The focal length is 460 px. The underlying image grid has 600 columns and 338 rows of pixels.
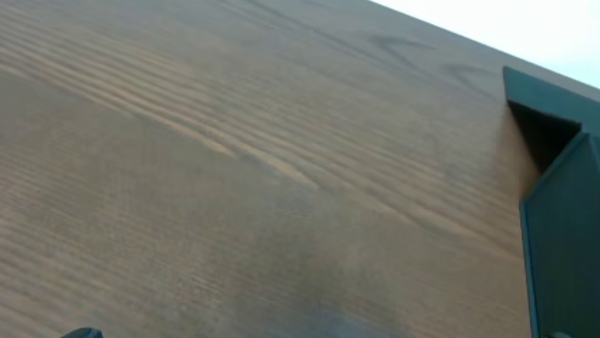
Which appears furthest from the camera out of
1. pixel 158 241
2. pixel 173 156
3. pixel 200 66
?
pixel 200 66

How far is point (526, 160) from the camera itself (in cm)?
41.4

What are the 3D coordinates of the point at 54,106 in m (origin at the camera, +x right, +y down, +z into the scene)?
(-0.166, -0.042, 0.321)

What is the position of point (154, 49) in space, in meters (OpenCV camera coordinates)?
(-0.121, -0.099, 0.395)

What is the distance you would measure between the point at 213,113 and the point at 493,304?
0.782 feet

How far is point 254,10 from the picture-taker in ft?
1.588

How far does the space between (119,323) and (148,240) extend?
0.051 m

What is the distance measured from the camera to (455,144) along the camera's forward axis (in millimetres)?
403

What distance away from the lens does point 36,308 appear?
22.2 cm

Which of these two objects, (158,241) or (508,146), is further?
(508,146)

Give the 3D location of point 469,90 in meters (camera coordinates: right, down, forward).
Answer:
(0.176, -0.081, 0.479)

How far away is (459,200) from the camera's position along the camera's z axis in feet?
1.152

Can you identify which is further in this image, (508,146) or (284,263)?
(508,146)

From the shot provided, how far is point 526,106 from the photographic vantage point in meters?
0.476

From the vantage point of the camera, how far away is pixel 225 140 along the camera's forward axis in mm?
337

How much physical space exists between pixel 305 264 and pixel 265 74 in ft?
0.635

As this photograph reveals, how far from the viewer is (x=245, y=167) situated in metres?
0.322

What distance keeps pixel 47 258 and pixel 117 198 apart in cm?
5.2

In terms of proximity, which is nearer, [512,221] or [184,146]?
[184,146]

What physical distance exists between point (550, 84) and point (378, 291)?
399 millimetres

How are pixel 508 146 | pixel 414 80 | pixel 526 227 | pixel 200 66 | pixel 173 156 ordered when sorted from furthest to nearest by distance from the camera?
1. pixel 414 80
2. pixel 508 146
3. pixel 200 66
4. pixel 526 227
5. pixel 173 156

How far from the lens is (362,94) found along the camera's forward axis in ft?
1.387

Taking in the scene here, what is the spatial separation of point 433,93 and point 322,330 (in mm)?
290
